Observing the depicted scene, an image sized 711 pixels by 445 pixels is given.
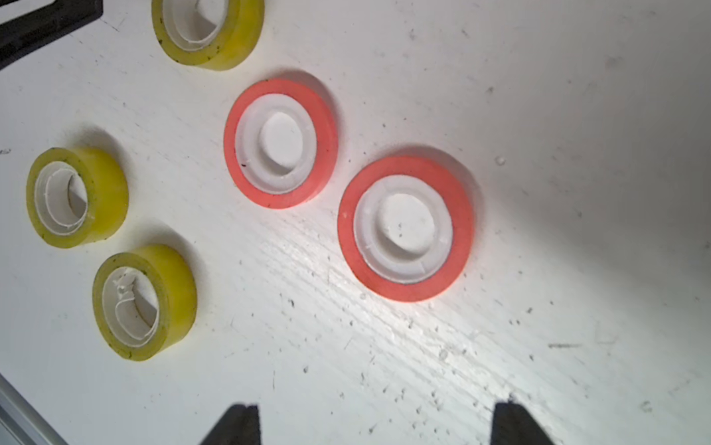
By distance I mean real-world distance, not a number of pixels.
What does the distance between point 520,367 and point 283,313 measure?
0.102 metres

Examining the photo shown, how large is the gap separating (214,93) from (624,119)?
0.549ft

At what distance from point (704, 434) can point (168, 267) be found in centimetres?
21.8

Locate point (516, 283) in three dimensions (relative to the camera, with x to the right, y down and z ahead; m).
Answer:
(0.061, 0.021, 0.169)

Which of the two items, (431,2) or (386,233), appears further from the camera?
(386,233)

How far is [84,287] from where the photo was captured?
25.0 cm

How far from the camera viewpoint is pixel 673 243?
0.148 m

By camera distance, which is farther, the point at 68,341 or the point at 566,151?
the point at 68,341

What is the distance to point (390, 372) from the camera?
193mm

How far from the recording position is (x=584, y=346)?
164 mm

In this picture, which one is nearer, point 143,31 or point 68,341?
point 143,31

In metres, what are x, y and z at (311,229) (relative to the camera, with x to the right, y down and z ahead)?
(-0.019, 0.002, 0.196)

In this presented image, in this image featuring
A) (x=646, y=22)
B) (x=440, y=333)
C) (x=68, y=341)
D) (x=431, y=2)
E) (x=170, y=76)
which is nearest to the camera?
(x=646, y=22)

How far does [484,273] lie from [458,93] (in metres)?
0.064

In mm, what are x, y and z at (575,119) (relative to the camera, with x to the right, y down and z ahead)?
(78, -34, 152)

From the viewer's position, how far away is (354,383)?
0.200 meters

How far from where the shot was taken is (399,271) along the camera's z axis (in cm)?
17.9

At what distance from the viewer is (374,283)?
0.593 ft

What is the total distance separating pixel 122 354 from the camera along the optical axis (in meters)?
0.220

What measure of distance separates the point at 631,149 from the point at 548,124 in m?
0.028

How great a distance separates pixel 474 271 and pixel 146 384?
0.179 meters

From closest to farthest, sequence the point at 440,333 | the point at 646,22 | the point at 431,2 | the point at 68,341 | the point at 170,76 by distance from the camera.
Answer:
1. the point at 646,22
2. the point at 431,2
3. the point at 440,333
4. the point at 170,76
5. the point at 68,341

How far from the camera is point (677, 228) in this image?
0.482 ft
